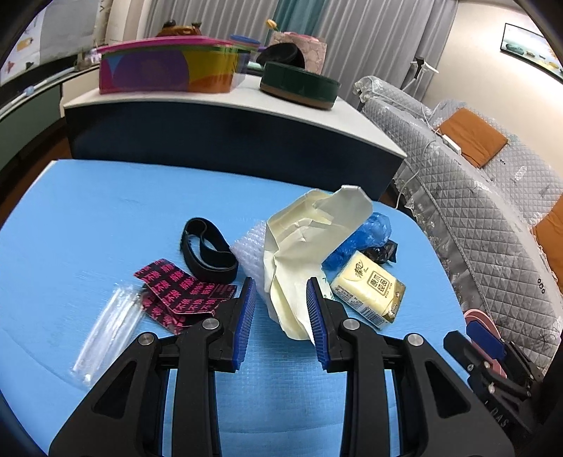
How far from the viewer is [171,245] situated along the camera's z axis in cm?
19.1

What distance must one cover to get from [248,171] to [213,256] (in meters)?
0.163

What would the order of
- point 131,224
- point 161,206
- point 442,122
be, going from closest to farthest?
point 131,224
point 161,206
point 442,122

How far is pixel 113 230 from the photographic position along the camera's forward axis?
0.179 meters

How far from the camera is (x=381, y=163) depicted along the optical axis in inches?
11.87

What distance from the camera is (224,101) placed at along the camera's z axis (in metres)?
0.234

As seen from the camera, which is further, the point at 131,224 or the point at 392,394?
the point at 131,224

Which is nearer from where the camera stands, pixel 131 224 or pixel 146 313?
pixel 146 313

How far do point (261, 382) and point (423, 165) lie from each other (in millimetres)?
1026

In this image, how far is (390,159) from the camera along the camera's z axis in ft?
0.975

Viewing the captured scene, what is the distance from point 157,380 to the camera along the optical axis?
0.166ft

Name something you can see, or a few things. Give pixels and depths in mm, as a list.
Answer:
- bubble wrap (248, 246): 171 mm
- cream paper bag (310, 243): 155 mm

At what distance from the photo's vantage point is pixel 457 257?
1.948 ft

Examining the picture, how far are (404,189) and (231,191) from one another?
3.115 ft

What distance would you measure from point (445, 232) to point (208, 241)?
2.771 feet

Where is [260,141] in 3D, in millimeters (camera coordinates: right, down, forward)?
(-29, -117, 272)

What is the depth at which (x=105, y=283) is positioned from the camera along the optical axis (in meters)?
0.141

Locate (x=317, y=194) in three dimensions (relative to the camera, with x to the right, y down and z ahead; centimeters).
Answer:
(2.5, -2.4, 14.7)
